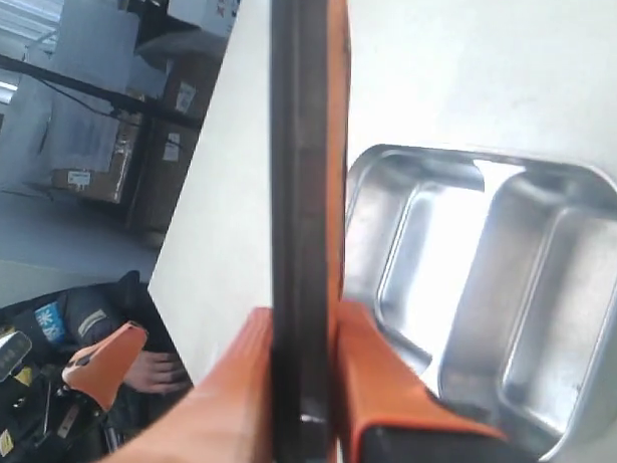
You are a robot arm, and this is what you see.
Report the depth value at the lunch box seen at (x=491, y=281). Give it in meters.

Approximately 0.303m

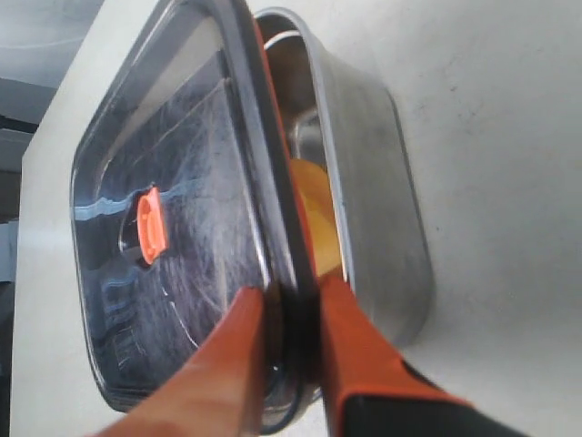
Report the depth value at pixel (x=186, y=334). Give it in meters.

Approximately 0.174m

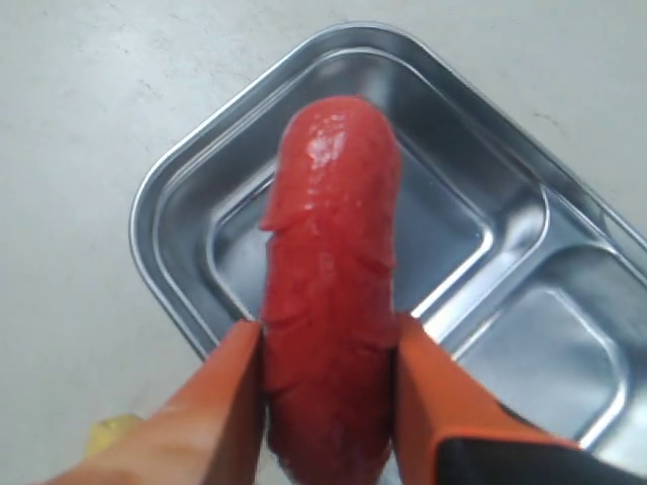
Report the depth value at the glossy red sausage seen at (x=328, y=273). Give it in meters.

Approximately 0.094m

